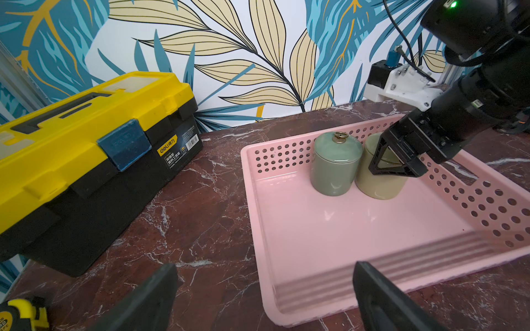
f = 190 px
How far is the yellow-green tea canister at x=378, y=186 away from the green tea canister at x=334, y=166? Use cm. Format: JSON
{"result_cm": 8.9}
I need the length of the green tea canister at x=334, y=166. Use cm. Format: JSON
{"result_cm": 11.0}
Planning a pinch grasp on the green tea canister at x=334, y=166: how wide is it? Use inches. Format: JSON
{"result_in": 2.9}
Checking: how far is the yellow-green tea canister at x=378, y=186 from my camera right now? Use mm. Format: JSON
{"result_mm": 316}
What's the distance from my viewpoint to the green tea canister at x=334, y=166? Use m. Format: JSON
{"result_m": 0.300}
